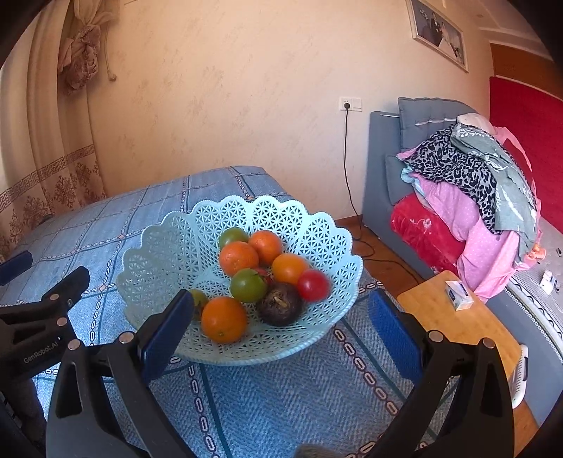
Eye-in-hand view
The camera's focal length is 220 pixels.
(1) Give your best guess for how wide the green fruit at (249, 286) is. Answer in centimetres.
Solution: I'd estimate 2.8 centimetres.
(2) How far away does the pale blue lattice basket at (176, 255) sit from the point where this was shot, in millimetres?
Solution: Close to 222 millimetres.
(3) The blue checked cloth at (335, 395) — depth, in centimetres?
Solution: The blue checked cloth at (335, 395) sits about 11.7 centimetres away.
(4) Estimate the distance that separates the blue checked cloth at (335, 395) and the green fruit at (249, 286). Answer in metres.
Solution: roughly 0.106 metres
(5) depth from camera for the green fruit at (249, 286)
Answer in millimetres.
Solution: I'd say 162 millimetres.
